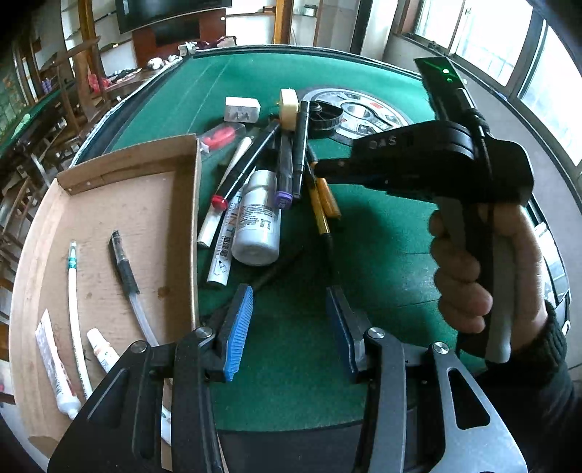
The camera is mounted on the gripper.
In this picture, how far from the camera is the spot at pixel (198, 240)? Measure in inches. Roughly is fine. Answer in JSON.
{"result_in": 7}
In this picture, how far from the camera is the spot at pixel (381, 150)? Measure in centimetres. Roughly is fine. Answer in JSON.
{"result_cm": 11}
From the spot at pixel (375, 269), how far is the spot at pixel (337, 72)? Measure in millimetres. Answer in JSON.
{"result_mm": 509}
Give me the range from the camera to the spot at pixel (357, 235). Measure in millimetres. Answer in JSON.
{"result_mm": 201}
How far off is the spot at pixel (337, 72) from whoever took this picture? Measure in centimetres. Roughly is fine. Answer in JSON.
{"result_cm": 44}
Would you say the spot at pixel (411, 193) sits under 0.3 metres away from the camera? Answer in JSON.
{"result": true}
